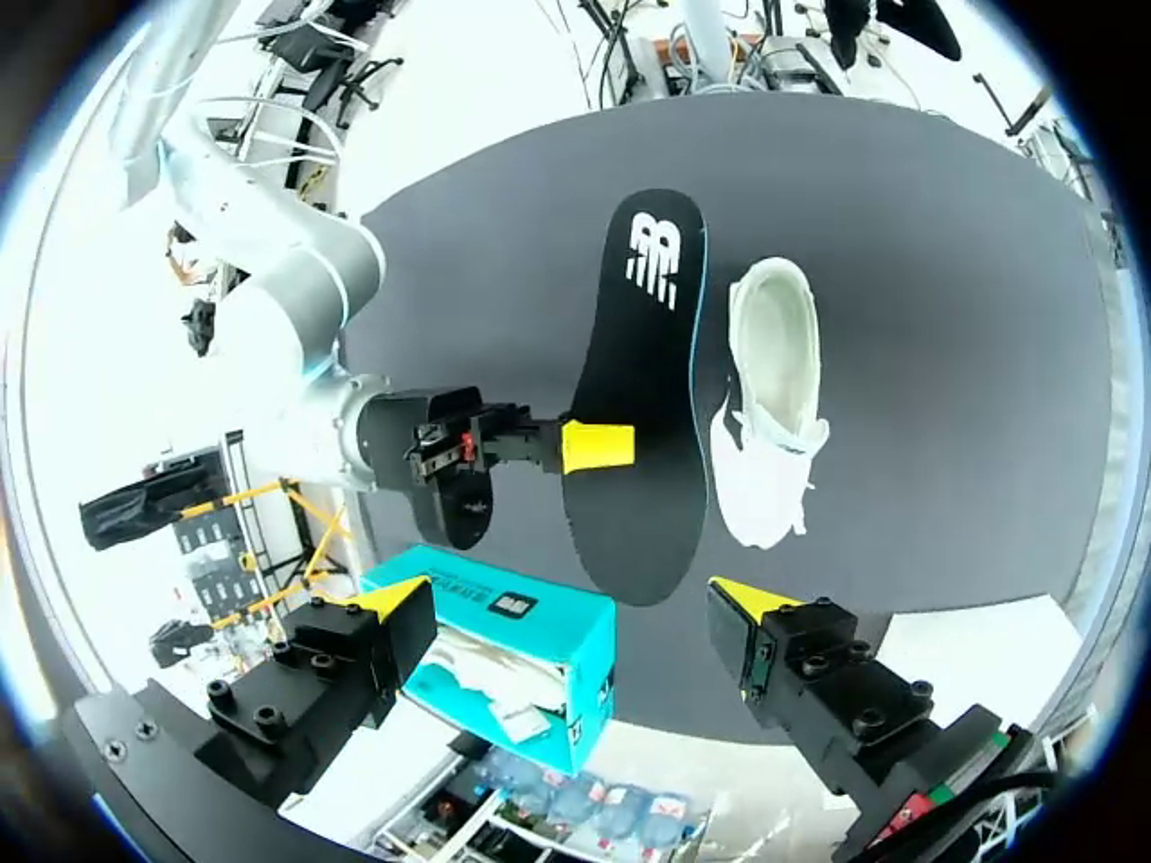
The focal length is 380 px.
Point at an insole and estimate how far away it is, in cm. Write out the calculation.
Location: (637, 516)
Edges: (574, 398), (691, 398)
Span in the image = 691 - 574 = 117 px
Actual span ≈ 6.6 cm
Depth = focal length * actual span / span in the image = 380 * 6.6 / 117 = 21.4 cm
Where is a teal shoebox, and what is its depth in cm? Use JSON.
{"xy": [553, 624], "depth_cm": 45.0}
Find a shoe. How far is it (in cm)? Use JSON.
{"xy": [768, 432], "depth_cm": 25.4}
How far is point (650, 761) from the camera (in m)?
1.491
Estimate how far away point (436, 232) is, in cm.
52.9
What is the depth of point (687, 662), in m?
0.477
